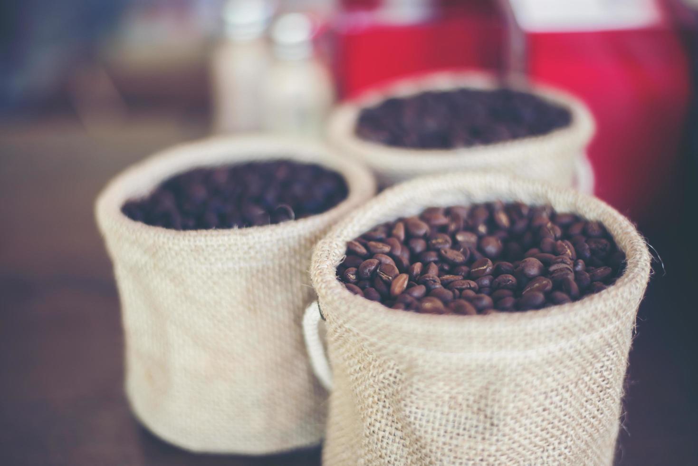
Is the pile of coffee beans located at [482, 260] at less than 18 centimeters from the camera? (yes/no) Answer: No.
